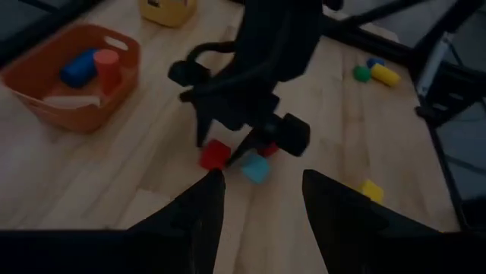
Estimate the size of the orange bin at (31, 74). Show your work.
True size ≈ 15.9 cm
Edge pixels: (35, 114), (117, 32)
Size in the image = √((117 − 35)² + (114 − 32)²) = 116 px
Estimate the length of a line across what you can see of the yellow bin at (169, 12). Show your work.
True size ≈ 10.2 cm
Edge pixels: (141, 13), (192, 13)
Size in the image = 192 − 141 = 51 px
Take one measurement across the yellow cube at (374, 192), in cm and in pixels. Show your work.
True size ≈ 3.4 cm
Edge pixels: (362, 184), (383, 198)
Size in the image = √((383 − 362)² + (198 − 184)²) = 25 px
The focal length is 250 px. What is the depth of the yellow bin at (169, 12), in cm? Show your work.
Distance from the camera = focal length × true size ÷ size in the image = 250 × 10.2 ÷ 51 = 50.0 cm
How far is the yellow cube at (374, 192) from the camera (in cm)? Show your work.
Distance from the camera = focal length × true size ÷ size in the image = 250 × 3.4 ÷ 25 = 34.0 cm
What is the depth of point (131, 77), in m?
0.35
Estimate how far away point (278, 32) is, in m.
0.18
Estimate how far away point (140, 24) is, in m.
0.48
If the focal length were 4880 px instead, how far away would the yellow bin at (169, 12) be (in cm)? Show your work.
Distance from the camera = focal length × true size ÷ size in the image = 4880 × 10.2 ÷ 51 = 976.0 cm
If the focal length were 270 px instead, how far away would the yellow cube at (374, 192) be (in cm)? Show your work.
Distance from the camera = focal length × true size ÷ size in the image = 270 × 3.4 ÷ 25 = 36.7 cm
